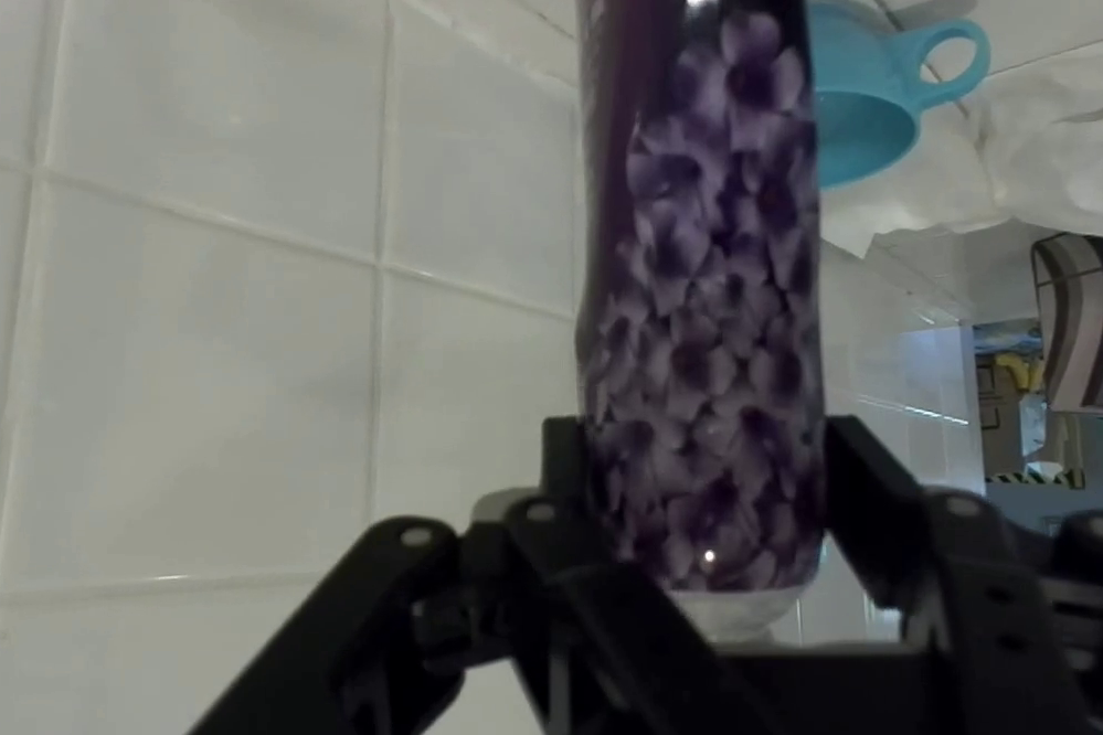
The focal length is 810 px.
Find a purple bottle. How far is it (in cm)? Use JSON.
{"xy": [698, 313], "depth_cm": 14.4}
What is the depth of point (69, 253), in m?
0.22
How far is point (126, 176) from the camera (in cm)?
23.4
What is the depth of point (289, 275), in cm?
27.0
